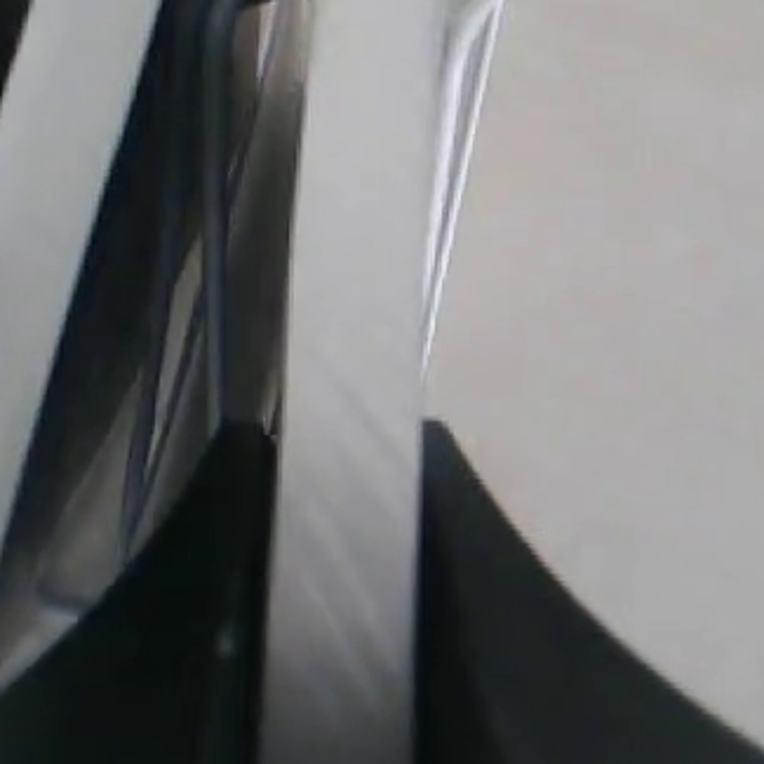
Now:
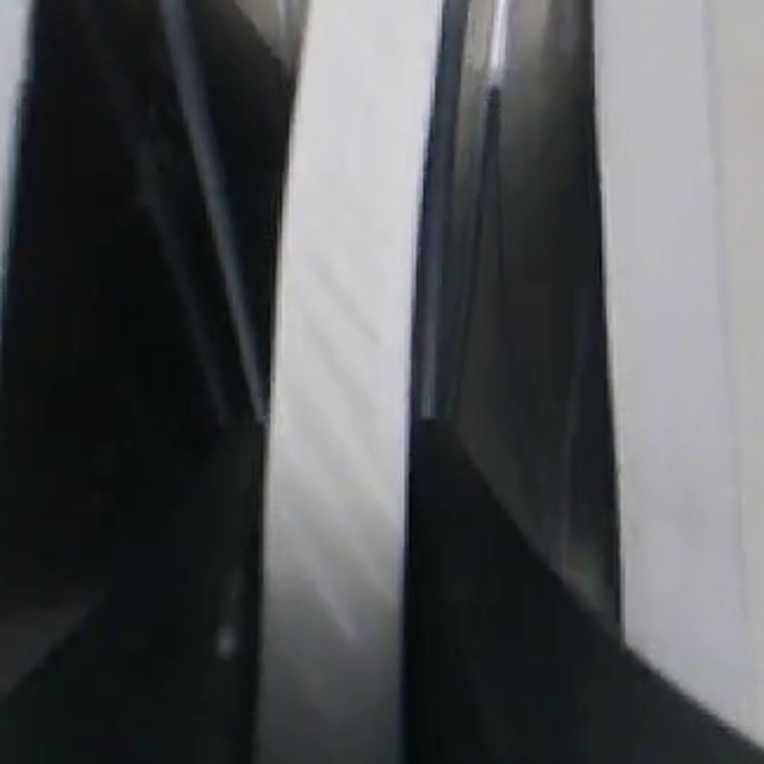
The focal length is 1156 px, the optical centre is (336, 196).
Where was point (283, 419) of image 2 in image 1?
moved
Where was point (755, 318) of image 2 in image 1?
[590, 359]
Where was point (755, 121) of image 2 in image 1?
[609, 163]
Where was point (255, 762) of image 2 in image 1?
on the gripper
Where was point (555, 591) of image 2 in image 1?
on the gripper
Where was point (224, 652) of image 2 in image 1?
on the gripper
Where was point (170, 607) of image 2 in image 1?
on the gripper
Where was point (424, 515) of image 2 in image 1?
on the gripper
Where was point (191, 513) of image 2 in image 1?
on the gripper
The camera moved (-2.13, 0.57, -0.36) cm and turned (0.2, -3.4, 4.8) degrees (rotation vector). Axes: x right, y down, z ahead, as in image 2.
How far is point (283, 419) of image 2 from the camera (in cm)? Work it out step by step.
In image 1: it moved, so can't triangulate
Depth by eye: about 10.1 cm
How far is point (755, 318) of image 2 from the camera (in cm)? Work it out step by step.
In image 1: (590, 359)
Lens distortion: small
Without the rotation = (590, 359) rotated by (-0.2, 3.4, -4.8) degrees = (676, 341)
Disparity in x = 676 - 755 = -79 px
Pixels from centre = 676 - 336 = 340 px
Depth = (focal length * move right - pixels from centre * move ahead) / disparity = (1156 * (-2.13) - 340 * (-0.36)) / (-79) = (-2462.28 - (-122.4)) / (-79) = -2339.88 / (-79) = 29.6 cm
